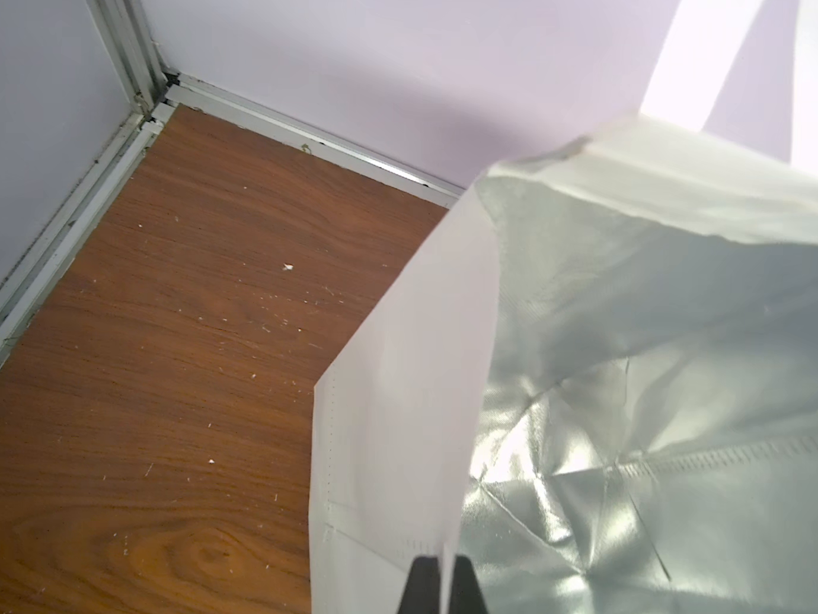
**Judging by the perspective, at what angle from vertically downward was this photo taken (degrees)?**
29

